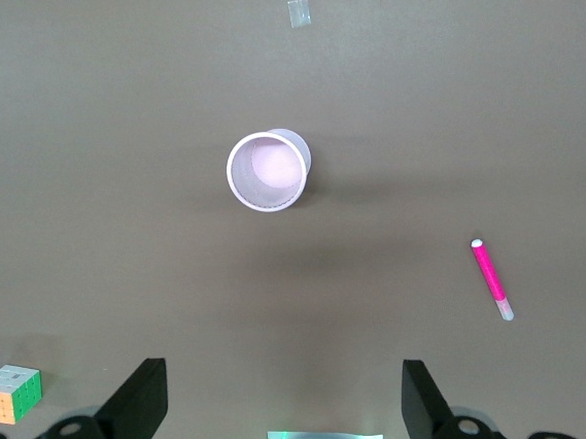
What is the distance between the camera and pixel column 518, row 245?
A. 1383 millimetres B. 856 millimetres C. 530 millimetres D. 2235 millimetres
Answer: C
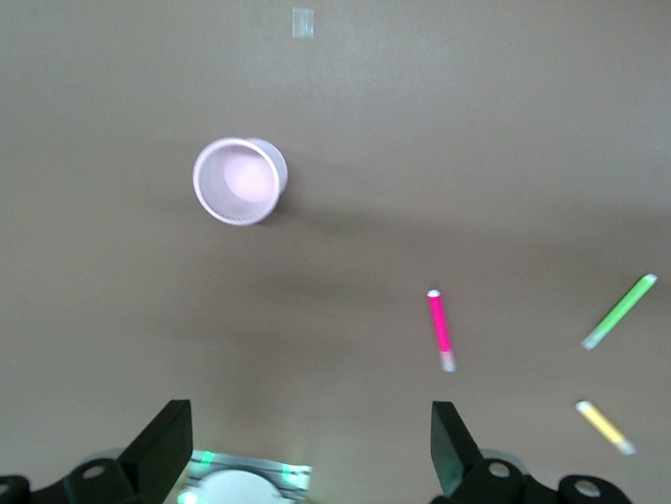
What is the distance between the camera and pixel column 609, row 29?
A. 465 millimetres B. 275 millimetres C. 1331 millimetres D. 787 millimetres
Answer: A
